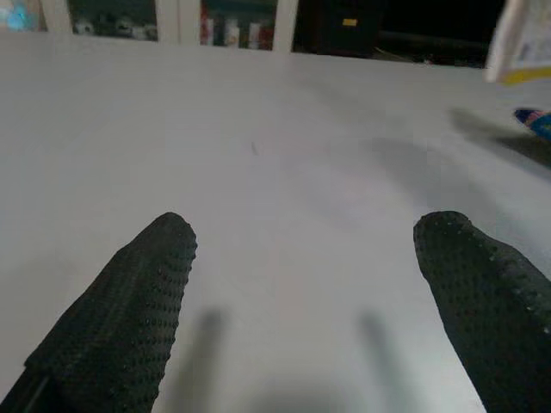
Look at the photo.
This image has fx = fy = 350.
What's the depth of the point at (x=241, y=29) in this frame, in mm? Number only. 1157
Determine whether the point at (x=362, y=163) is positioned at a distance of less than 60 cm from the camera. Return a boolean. true
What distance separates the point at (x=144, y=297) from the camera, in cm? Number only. 6.7
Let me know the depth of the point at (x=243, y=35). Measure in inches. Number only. 45.9
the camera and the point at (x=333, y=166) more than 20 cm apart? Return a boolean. true
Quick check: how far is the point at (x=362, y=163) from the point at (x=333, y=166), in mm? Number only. 34
